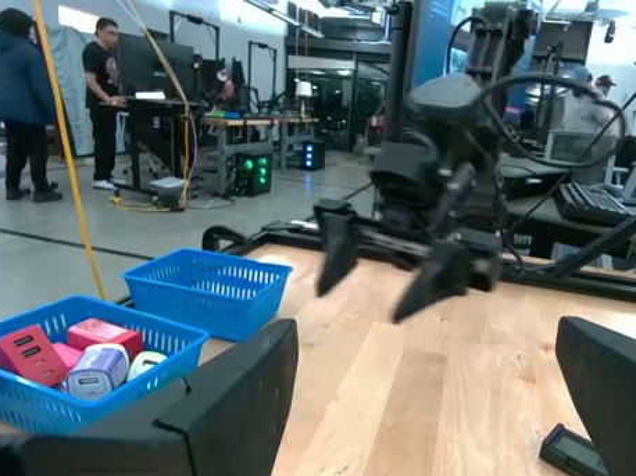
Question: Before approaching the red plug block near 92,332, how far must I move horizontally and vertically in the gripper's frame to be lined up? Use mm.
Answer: left by 251, down by 130

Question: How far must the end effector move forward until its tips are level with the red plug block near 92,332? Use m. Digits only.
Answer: 0.225

